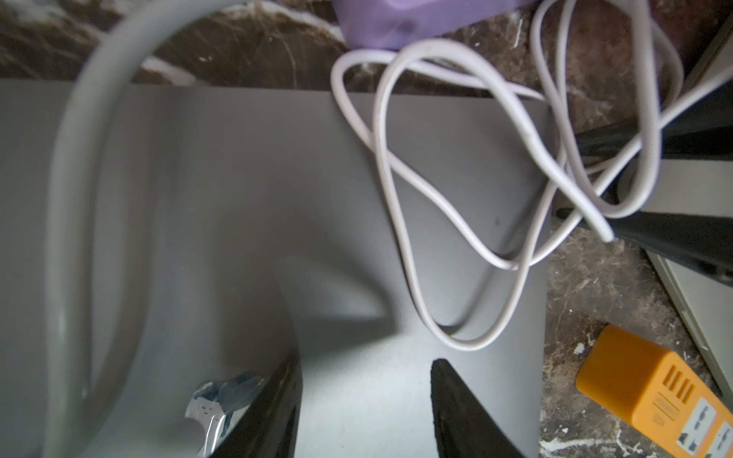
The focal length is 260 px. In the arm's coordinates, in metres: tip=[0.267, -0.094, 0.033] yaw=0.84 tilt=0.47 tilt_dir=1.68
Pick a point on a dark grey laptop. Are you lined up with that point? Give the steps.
Dark grey laptop: pixel (198, 198)
Where the gripper would land: (355, 356)
Error right in the image ≈ -0.051 m
Error up in the image ≈ 0.062 m
Image right, in the arm's axes = (cos(yaw), sin(yaw)) = (cos(0.84), sin(0.84)) = (0.667, 0.745)
Image up, in the arm's axes = (-sin(yaw), cos(yaw)) = (-0.745, 0.667)
Move = error right × image right + error up × image up = -0.051 × (0.667, 0.745) + 0.062 × (-0.745, 0.667) = (-0.080, 0.003) m
New position = tip + move = (0.267, -0.094) + (-0.080, 0.003) = (0.187, -0.091) m
Distance to move = √((-0.080)² + 0.003²) = 0.080 m
Lined up (within 0.02 m)? 0.080 ≥ 0.02, so no
